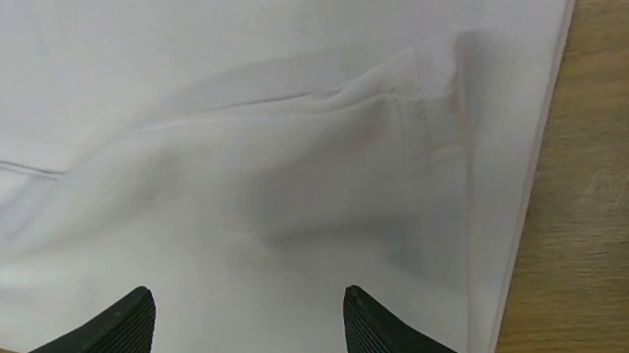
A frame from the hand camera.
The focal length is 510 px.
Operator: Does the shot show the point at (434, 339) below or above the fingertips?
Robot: below
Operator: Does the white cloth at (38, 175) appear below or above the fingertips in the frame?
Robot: above
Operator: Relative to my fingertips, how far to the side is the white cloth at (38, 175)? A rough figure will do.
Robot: 9 centimeters left
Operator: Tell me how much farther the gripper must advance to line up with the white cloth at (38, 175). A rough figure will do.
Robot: 7 centimeters
